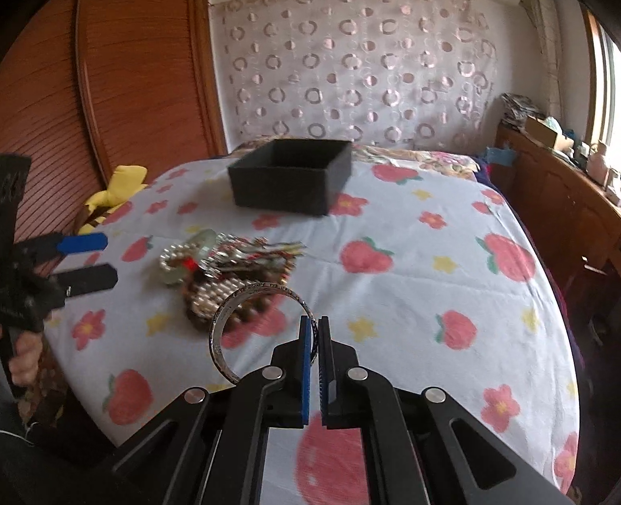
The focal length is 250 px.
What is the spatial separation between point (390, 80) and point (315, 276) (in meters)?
2.017

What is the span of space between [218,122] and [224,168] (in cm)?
206.1

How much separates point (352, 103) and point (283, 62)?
2.264ft

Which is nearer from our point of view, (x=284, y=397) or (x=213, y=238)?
(x=284, y=397)

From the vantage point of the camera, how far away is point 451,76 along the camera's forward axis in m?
1.338

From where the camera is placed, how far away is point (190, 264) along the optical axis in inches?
7.47

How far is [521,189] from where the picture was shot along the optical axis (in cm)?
120.6

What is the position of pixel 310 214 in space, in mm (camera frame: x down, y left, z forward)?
(-43, 0, 280)

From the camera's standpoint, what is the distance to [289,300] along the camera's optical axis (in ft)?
0.634

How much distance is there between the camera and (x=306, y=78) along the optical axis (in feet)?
5.554

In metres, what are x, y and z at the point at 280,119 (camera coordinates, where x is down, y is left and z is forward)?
(-1.188, 0.266, 1.981)

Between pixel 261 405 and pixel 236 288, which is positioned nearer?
pixel 261 405

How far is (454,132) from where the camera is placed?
5.326ft

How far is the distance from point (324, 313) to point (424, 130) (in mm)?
2091

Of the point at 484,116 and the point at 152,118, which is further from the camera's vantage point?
the point at 484,116

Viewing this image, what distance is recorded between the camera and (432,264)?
21.1cm

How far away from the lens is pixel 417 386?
129mm

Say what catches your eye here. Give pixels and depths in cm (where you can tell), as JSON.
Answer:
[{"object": "open cuff bangle", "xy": [250, 325]}, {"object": "black open box", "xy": [291, 176], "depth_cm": 25.6}, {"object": "bedspread", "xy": [416, 298], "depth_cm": 18.4}]
